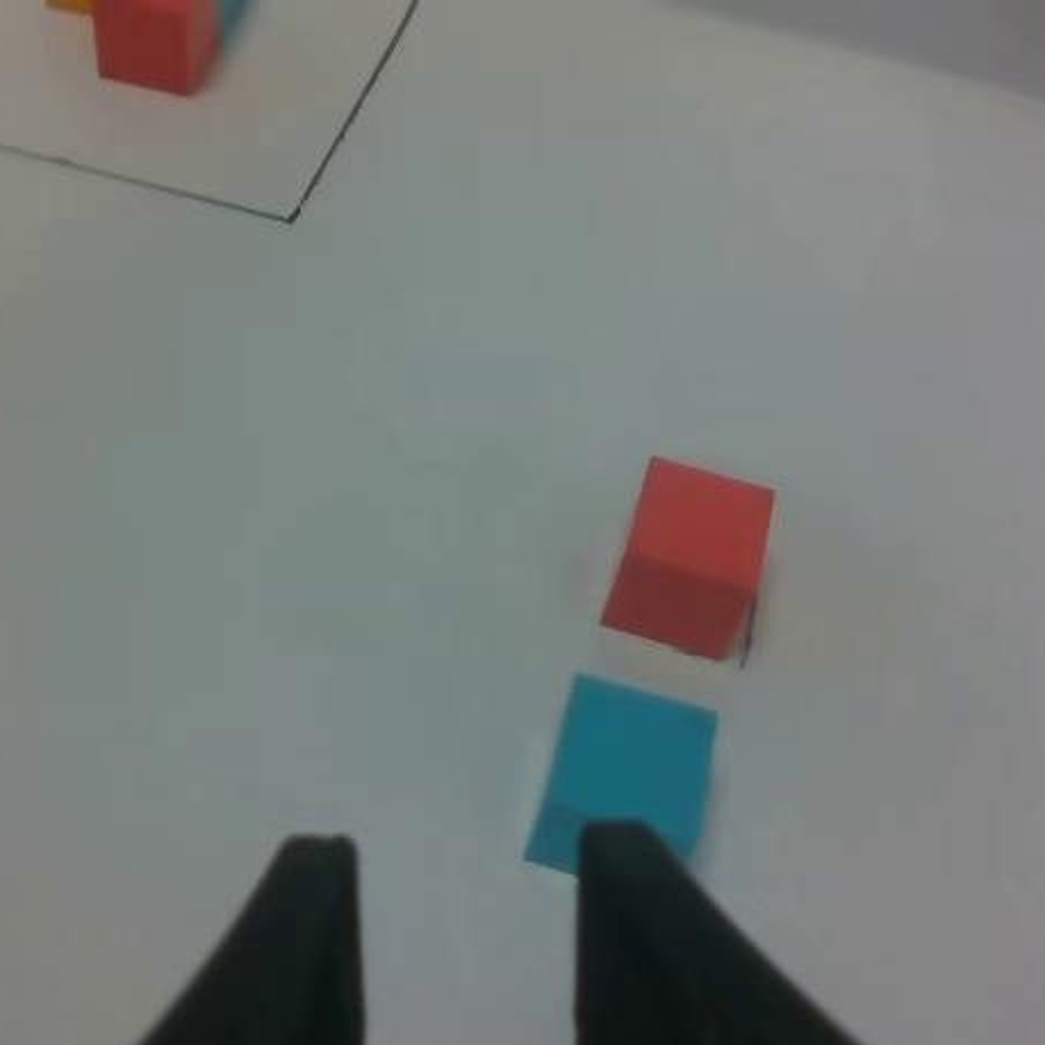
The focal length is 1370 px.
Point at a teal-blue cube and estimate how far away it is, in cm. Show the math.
Pixel: (636, 750)
Endpoints: (553, 767), (705, 809)
Size in pixels = sqrt((705 - 553)**2 + (809 - 767)**2) = 158 px
True size ~ 4.0 cm
Distance from the camera = focal length * true size / size in pixels = 1370 * 4.0 / 158 = 34.7 cm
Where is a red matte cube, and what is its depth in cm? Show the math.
Pixel: (686, 586)
Endpoints: (667, 644), (719, 476)
Size in pixels = sqrt((719 - 667)**2 + (644 - 476)**2) = 176 px
True size ~ 5.4 cm
Distance from the camera = focal length * true size / size in pixels = 1370 * 5.4 / 176 = 42.0 cm
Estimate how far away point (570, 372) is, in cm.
50.4
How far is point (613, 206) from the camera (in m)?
0.568
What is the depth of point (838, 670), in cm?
42.9
